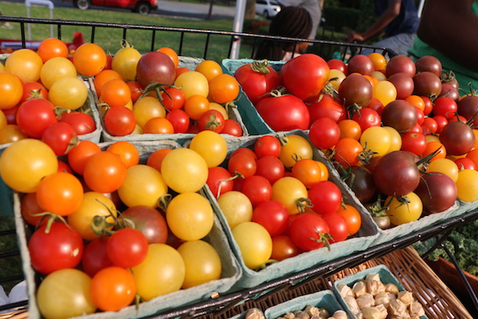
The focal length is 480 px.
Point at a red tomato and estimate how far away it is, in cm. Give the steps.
Pixel: (284, 112)
Edge pixels: (255, 106), (309, 118)
Apparent size = √((309 - 255)² + (118 - 106)²) = 55 px
Actual size ≈ 4.7 cm
Distance = focal length · actual size / apparent size = 480 · 4.7 / 55 = 41.0 cm
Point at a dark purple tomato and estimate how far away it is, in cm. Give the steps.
Pixel: (396, 174)
Edge pixels: (375, 184), (416, 165)
Apparent size = √((416 - 375)² + (184 - 165)²) = 45 px
Actual size ≈ 3.3 cm
Distance = focal length · actual size / apparent size = 480 · 3.3 / 45 = 35.2 cm
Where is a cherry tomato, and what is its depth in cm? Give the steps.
Pixel: (55, 248)
Edge pixels: (30, 255), (82, 241)
Apparent size = √((82 - 30)² + (255 - 241)²) = 54 px
Actual size ≈ 3.0 cm
Distance = focal length · actual size / apparent size = 480 · 3.0 / 54 = 26.7 cm
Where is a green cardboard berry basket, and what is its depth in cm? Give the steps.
Pixel: (303, 257)
Edge pixels: (221, 222), (372, 241)
Apparent size = √((372 - 221)² + (241 - 222)²) = 152 px
Actual size ≈ 10.0 cm
Distance = focal length · actual size / apparent size = 480 · 10.0 / 152 = 31.6 cm
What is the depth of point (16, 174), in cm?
27.2
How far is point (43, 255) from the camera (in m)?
0.263
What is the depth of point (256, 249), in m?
0.305
